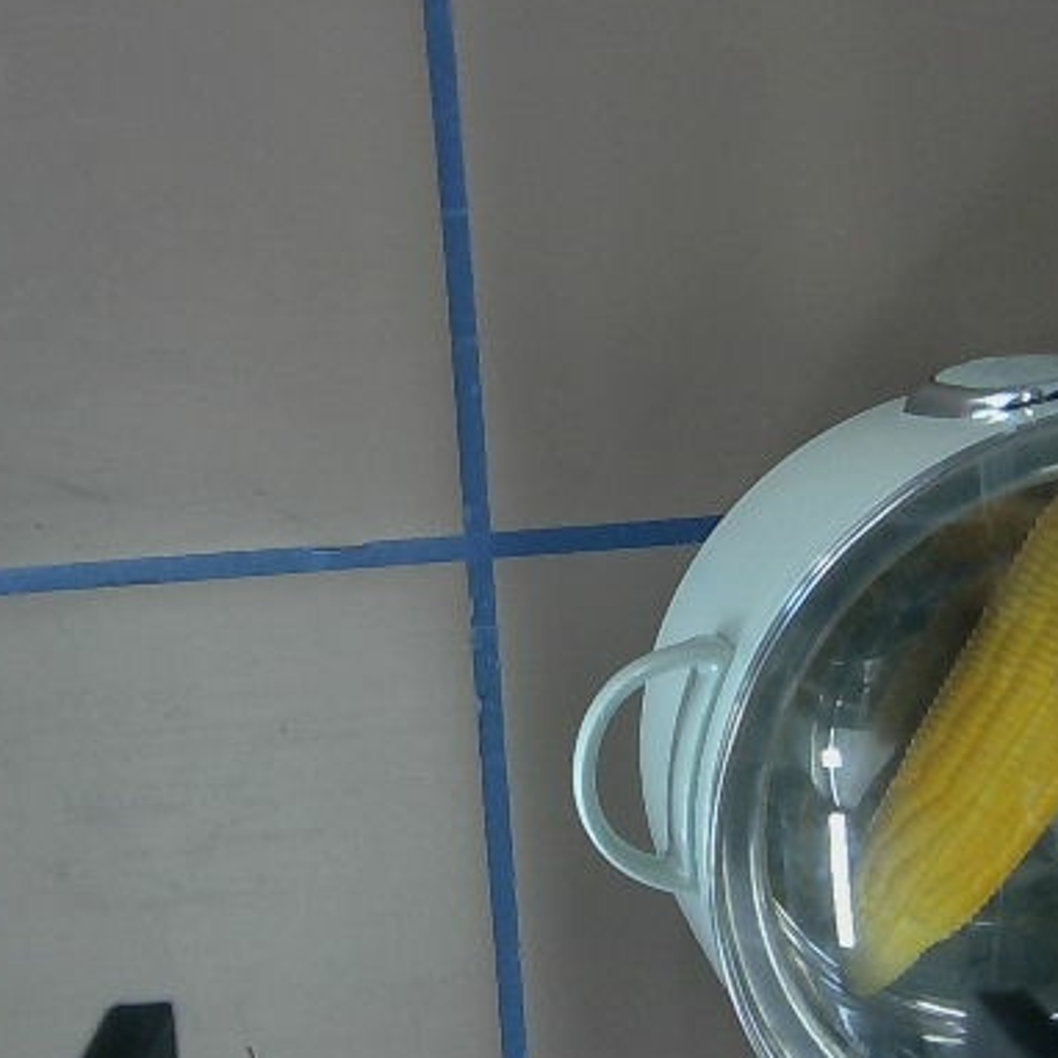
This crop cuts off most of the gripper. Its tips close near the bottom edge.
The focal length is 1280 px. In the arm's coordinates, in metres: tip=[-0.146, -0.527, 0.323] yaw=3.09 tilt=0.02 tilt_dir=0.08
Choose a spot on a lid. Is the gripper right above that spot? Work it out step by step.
Lid: pixel (787, 976)
Going straight down, the gripper lands at: (509, 627)
Gap right in the picture ~ 0.075 m
Gap up in the picture ~ -0.081 m
Picture right, in the arm's axes = (cos(yaw), sin(yaw)) = (cos(3.09), sin(3.09)) = (-0.999, 0.052)
Picture up, in the arm's axes = (-sin(yaw), cos(yaw)) = (-0.052, -0.999)
Move = gap right * picture right + gap up * picture up = 0.075 * (-0.999, 0.052) + (-0.081) * (-0.052, -0.999) = (-0.071, 0.085) m
New position = tip + move = (-0.146, -0.527) + (-0.071, 0.085) = (-0.217, -0.442) m
Length of the move = sqrt((-0.071)**2 + 0.085**2) = 0.111 m
Lined up (within 0.02 m)? 0.111 >= 0.02, so no
